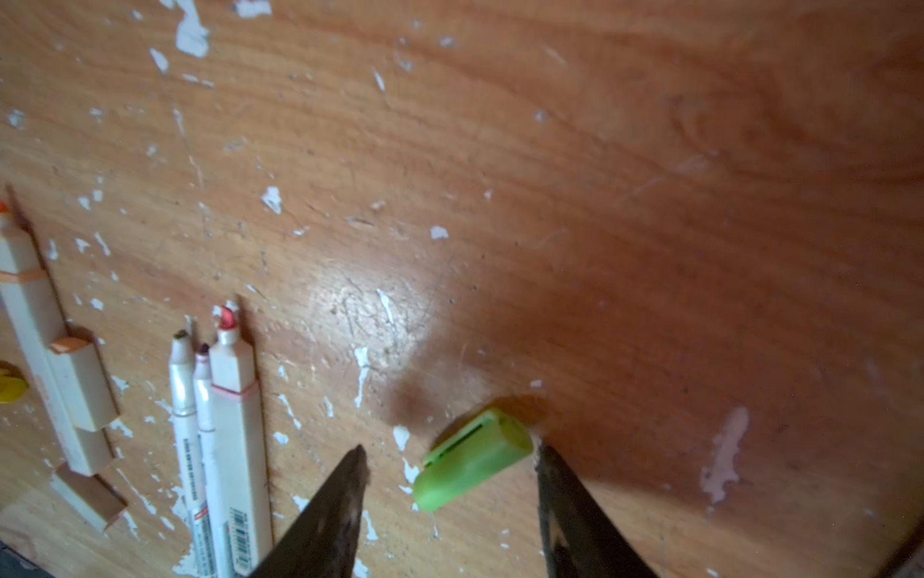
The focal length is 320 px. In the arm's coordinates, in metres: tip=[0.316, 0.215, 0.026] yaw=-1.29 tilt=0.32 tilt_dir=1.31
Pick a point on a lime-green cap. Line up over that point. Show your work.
Lime-green cap: pixel (472, 460)
Where the gripper would land: (450, 459)
Error right in the image ~ 0.007 m
Error up in the image ~ 0.003 m
Image right, in the arm's axes = (cos(yaw), sin(yaw)) = (cos(-1.29), sin(-1.29)) = (0.277, -0.961)
Image up, in the arm's axes = (-sin(yaw), cos(yaw)) = (0.961, 0.277)
Move = error right * image right + error up * image up = 0.007 * (0.277, -0.961) + 0.003 * (0.961, 0.277) = (0.005, -0.006) m
New position = tip + move = (0.316, 0.215) + (0.005, -0.006) = (0.321, 0.209) m
Length of the move = sqrt(0.005**2 + (-0.006)**2) = 0.008 m
Lined up before moving (within 0.02 m)? 0.008 < 0.02, so yes
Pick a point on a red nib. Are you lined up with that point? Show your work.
Red nib: pixel (227, 319)
Where the gripper would land: (450, 459)
Error right in the image ~ -0.075 m
Error up in the image ~ 0.034 m
Image right, in the arm's axes = (cos(yaw), sin(yaw)) = (cos(-1.29), sin(-1.29)) = (0.277, -0.961)
Image up, in the arm's axes = (-sin(yaw), cos(yaw)) = (0.961, 0.277)
Move = error right * image right + error up * image up = -0.075 * (0.277, -0.961) + 0.034 * (0.961, 0.277) = (0.012, 0.081) m
New position = tip + move = (0.316, 0.215) + (0.012, 0.081) = (0.328, 0.296) m
Length of the move = sqrt(0.012**2 + 0.081**2) = 0.082 m
Lined up (within 0.02 m)? 0.082 >= 0.02, so no
